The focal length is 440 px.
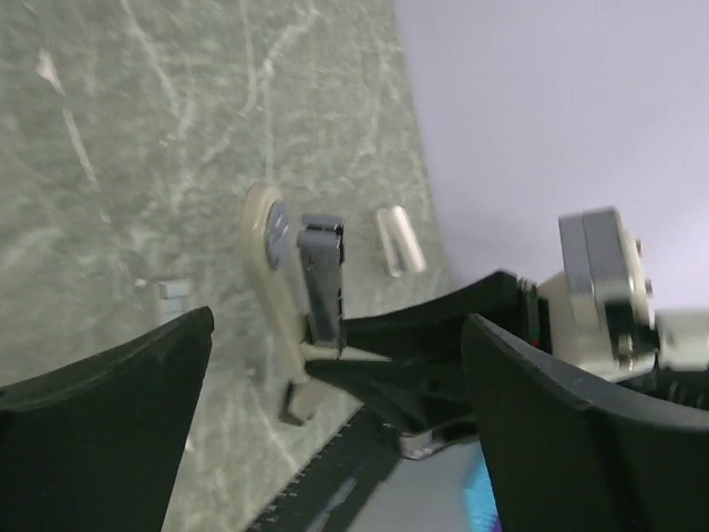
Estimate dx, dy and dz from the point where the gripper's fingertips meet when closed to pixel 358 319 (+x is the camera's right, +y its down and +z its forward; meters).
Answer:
(0.009, 0.013, 0.111)

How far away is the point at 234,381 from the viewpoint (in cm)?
41.3

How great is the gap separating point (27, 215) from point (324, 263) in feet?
0.753

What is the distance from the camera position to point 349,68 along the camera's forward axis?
24.32 inches

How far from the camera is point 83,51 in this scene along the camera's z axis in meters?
0.321

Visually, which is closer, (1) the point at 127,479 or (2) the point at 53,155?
(1) the point at 127,479

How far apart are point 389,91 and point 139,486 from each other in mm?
709

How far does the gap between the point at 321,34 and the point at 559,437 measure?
0.602 meters

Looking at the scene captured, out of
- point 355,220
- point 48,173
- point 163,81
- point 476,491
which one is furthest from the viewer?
point 476,491

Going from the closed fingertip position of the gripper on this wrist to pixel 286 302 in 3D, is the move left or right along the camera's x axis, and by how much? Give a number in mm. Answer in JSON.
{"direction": "left", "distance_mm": 26}

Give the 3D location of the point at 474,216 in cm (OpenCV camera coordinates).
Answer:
(23.3, -10.0, 82.9)

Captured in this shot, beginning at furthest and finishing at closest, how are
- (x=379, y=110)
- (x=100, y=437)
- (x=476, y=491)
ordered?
1. (x=476, y=491)
2. (x=379, y=110)
3. (x=100, y=437)

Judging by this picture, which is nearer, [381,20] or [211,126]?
[211,126]

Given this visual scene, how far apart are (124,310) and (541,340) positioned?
295 mm

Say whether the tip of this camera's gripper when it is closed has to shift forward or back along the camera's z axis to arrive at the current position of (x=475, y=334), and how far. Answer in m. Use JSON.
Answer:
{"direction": "back", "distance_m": 0.019}

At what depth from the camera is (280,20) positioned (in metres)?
0.504

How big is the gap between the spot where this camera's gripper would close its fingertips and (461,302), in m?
0.105

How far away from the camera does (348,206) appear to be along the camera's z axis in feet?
1.935

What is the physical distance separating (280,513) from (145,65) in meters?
0.444

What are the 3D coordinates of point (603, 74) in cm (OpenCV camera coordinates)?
(38.3, -29.7, 65.7)

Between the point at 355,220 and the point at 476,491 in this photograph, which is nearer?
the point at 355,220

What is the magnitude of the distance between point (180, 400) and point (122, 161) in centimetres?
28.3

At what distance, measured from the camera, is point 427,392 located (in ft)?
0.718

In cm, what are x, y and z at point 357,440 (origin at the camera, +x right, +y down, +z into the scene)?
(0.5, 22.3, 56.1)

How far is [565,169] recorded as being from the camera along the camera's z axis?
723mm

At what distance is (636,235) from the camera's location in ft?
2.293

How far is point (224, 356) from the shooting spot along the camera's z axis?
40.6 centimetres
